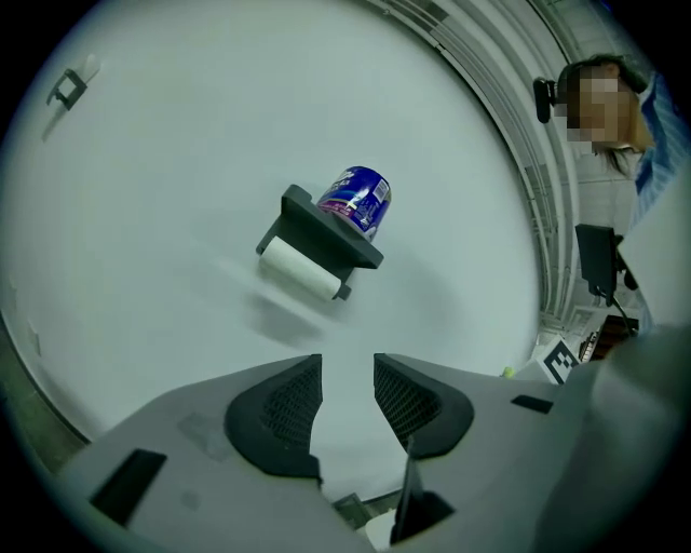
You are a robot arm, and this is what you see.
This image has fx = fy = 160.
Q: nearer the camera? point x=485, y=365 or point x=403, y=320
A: It's point x=403, y=320.
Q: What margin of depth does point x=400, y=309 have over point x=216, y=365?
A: Depth difference is 15.4 centimeters.
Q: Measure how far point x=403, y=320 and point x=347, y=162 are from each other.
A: They're about 38.5 centimeters apart.
